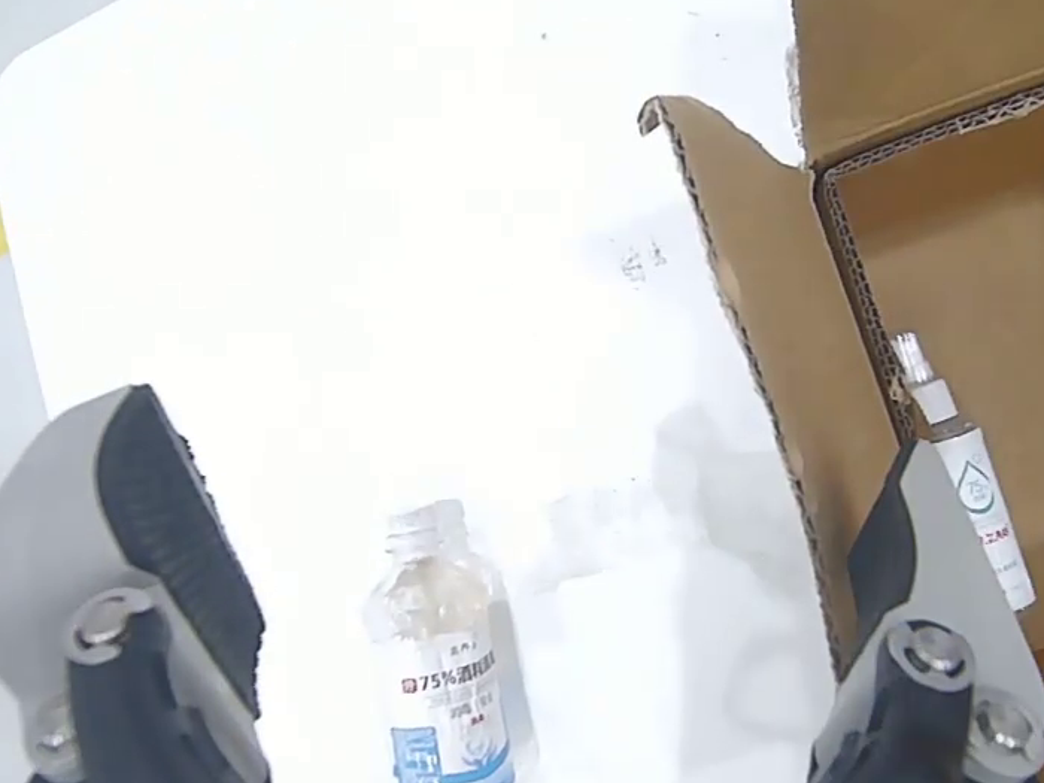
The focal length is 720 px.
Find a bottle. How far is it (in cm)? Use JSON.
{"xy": [974, 451], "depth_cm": 31.7}
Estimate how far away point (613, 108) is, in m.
0.388
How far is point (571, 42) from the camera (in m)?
0.392
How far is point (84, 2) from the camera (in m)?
1.161
